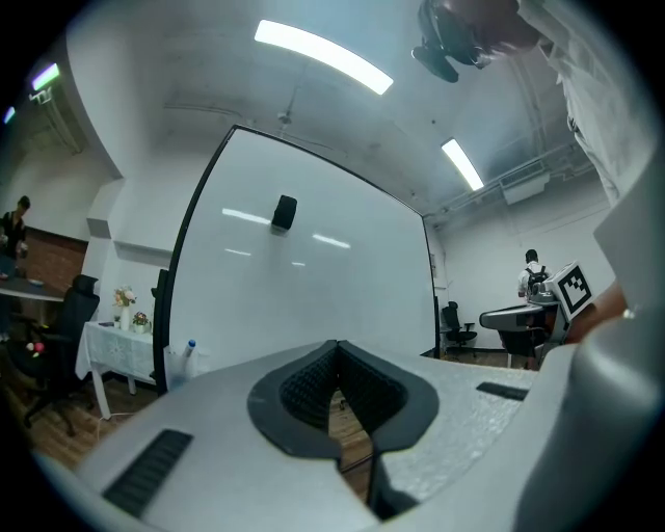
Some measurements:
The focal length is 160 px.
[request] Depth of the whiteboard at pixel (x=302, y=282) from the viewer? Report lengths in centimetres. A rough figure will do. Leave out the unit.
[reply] 47
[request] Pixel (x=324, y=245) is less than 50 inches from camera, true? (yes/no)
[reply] yes
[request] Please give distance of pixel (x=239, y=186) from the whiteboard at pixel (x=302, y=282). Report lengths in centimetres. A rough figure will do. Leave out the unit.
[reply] 36
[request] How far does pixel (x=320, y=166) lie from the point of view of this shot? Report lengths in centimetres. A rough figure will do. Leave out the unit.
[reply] 61
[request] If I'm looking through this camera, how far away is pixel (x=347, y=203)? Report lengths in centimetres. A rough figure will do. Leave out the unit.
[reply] 65
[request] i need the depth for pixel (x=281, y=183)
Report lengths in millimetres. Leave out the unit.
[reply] 495
